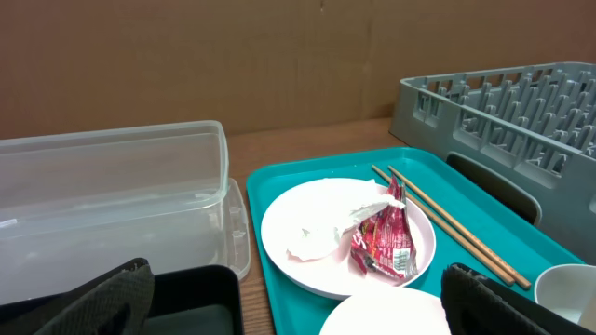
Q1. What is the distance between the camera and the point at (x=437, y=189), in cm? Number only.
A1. 42.7

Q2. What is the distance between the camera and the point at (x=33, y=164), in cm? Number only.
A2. 35.5

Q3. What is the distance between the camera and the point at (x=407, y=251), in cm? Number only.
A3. 30.0

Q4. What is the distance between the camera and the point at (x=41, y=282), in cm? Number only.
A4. 26.4

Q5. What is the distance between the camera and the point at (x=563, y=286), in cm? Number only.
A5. 25.1

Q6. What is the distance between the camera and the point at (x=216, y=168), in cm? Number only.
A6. 41.5

